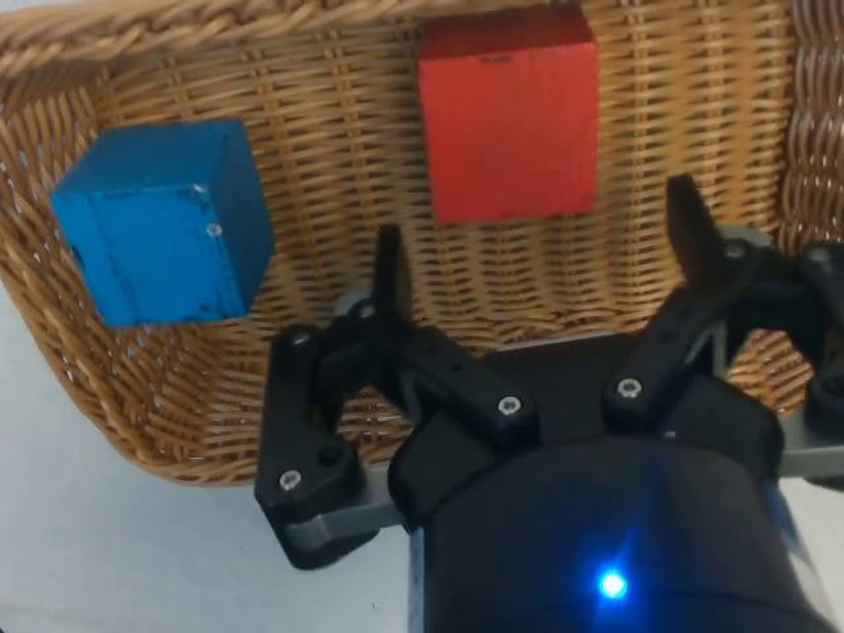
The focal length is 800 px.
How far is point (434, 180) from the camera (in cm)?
23.9
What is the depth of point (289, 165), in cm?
29.1
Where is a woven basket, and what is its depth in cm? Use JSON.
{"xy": [331, 79], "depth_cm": 27.3}
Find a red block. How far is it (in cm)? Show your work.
Pixel: (508, 111)
Opposite edges: (425, 122), (599, 108)
Size in pixels = √((599 - 425)² + (122 - 108)²) = 175 px
True size ≈ 4.9 cm
Depth = focal length · true size / size in pixels = 800 · 4.9 / 175 = 22.4 cm
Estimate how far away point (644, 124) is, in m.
0.285
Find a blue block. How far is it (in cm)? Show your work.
Pixel: (165, 219)
Opposite edges: (63, 233), (268, 216)
Size in pixels = √((268 - 63)² + (233 - 216)²) = 206 px
True size ≈ 6.8 cm
Depth = focal length · true size / size in pixels = 800 · 6.8 / 206 = 26.4 cm
